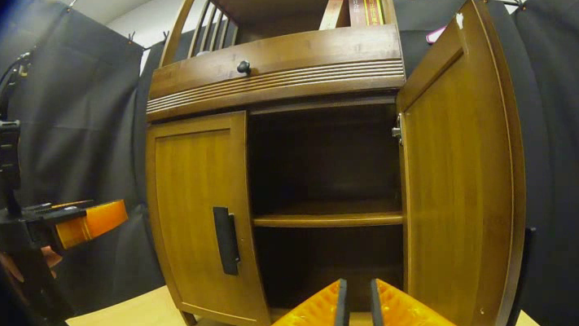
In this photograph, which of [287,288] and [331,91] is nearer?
[331,91]

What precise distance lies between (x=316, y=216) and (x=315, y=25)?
800 millimetres

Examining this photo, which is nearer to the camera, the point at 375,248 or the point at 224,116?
the point at 224,116

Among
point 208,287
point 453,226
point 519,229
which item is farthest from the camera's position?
point 208,287

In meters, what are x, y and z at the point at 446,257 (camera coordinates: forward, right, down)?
(0.197, 0.142, 0.104)

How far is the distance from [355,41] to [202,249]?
55.3 cm

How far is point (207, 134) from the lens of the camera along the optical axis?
1.647 ft

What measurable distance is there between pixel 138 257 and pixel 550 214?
1828 mm

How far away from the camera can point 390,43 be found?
0.387m

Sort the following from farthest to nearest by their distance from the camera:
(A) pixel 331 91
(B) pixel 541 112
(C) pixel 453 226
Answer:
(B) pixel 541 112 > (A) pixel 331 91 > (C) pixel 453 226

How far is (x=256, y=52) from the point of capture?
474mm

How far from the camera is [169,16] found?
1.368 metres

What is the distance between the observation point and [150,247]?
3.582ft

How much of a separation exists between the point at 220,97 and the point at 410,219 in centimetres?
41.9

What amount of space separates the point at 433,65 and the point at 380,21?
457 mm

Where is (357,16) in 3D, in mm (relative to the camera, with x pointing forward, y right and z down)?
(552, 151, -426)

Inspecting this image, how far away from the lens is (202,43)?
752 millimetres

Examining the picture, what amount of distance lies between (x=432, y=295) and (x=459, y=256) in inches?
4.45

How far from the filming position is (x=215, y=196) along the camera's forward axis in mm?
493

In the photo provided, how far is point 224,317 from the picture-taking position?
499 millimetres

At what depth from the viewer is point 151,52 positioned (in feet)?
4.313

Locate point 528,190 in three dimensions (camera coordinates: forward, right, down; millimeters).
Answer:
(640, 852, 122)

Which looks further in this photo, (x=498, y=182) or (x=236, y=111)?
(x=236, y=111)
